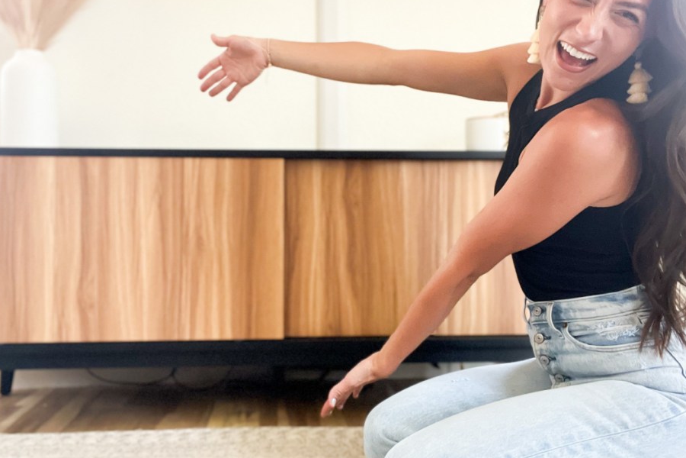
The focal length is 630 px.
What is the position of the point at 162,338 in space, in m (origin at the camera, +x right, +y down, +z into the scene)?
(-0.46, 0.28, 1.61)

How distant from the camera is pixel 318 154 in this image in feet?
5.41

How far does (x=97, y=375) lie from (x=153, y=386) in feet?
0.65

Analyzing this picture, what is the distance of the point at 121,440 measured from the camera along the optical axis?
1.47m

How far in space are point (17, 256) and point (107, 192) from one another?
267 mm

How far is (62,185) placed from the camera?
5.16 ft

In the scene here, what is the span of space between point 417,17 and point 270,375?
1.32 metres

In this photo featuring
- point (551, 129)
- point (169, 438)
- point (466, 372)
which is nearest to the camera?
point (551, 129)

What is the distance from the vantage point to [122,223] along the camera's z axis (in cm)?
159

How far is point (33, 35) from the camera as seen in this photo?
6.09 feet

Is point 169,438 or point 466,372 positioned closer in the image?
point 466,372

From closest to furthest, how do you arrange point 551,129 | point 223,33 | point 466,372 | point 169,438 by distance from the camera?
point 551,129 → point 466,372 → point 169,438 → point 223,33

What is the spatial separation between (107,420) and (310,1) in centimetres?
146

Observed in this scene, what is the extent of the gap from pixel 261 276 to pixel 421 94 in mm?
930

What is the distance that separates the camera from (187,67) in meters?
2.09

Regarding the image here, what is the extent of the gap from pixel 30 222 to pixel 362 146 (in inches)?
41.9

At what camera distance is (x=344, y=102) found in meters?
2.14

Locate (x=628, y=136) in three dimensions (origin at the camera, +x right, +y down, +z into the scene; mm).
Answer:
(380, -123, 846)

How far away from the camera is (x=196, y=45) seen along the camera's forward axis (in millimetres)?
2093

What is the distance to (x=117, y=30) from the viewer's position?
6.78ft

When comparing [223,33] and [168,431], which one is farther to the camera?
[223,33]

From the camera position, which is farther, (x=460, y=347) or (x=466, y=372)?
(x=460, y=347)

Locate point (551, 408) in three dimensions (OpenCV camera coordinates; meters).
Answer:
(0.28, 0.24, 0.84)
